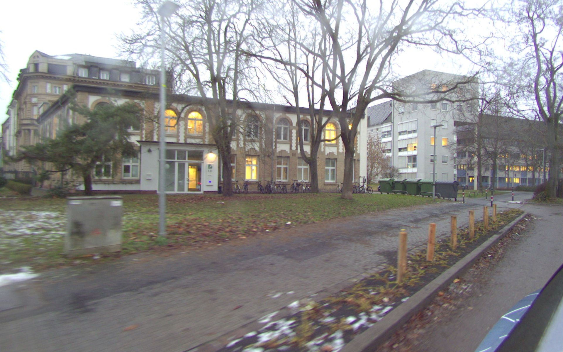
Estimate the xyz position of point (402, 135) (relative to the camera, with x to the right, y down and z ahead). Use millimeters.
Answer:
(23735, -6750, 55559)

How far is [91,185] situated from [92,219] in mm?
15093

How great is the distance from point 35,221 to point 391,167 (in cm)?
5208

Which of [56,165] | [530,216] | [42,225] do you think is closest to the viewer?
[42,225]

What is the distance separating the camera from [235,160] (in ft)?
84.4

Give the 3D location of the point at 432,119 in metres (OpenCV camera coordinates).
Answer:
(27.13, -8.92, 50.99)

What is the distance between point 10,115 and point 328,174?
75677 millimetres

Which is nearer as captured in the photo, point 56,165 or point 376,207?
point 376,207

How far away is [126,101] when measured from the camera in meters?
17.5

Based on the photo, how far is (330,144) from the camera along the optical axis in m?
28.4

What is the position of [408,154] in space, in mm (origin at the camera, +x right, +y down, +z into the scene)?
(24246, -3201, 53934)

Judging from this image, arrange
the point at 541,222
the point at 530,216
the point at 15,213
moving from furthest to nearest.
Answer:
the point at 530,216
the point at 541,222
the point at 15,213

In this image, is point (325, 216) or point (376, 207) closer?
point (325, 216)

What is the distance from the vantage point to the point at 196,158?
891 inches

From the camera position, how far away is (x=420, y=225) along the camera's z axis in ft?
26.7

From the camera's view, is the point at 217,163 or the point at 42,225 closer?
the point at 42,225

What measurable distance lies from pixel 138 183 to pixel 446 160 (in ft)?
171

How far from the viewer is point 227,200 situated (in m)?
15.0

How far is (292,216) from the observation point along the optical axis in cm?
918

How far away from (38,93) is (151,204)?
44705 millimetres

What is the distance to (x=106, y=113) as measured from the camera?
16.0 meters

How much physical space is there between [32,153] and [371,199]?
1768cm

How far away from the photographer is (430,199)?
1759cm
